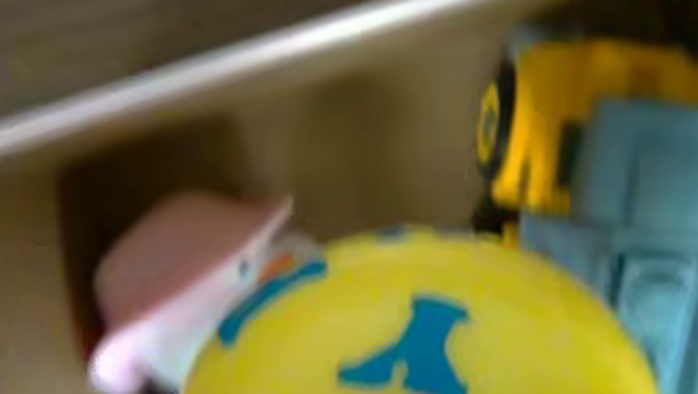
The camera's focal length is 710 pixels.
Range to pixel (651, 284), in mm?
Maybe 149 mm.
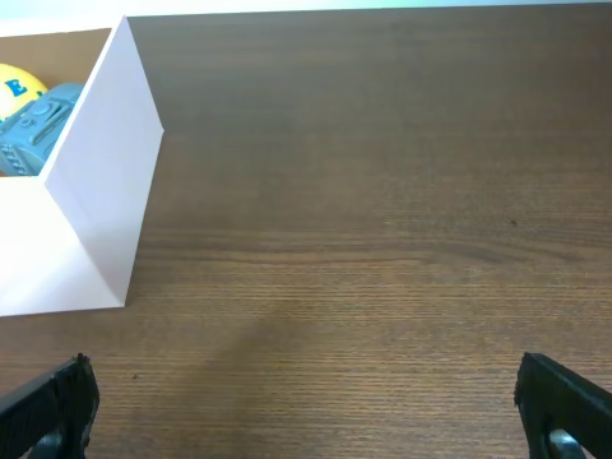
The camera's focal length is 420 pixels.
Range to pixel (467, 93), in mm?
Maybe 409 mm.
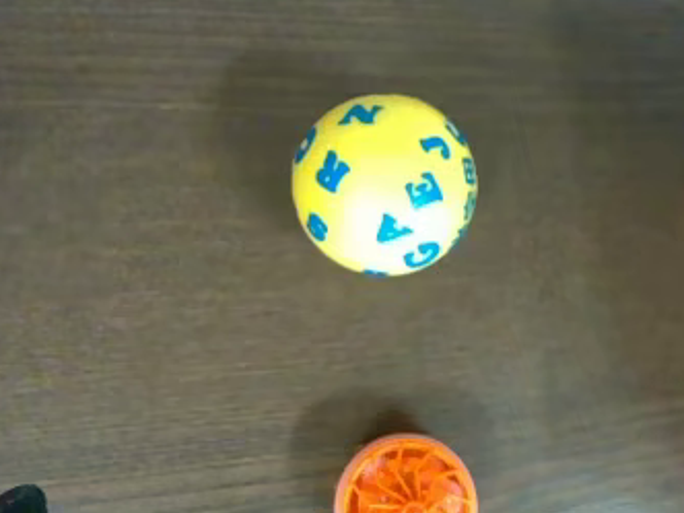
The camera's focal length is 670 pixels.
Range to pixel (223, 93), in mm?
Maybe 286 mm.
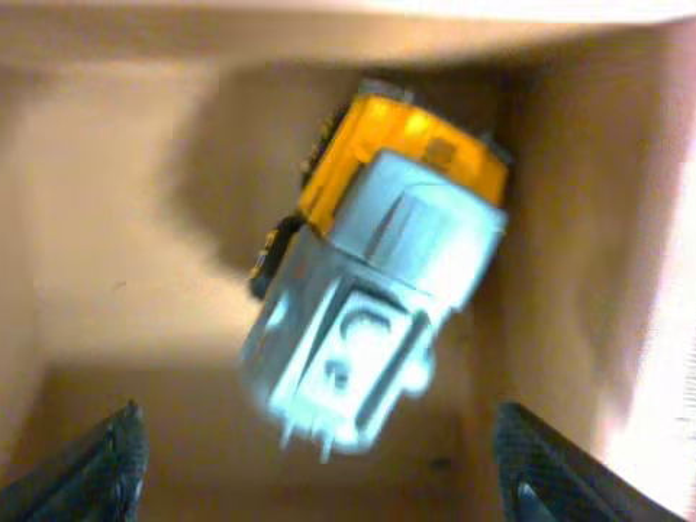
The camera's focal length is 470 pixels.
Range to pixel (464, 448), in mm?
Maybe 211 mm.
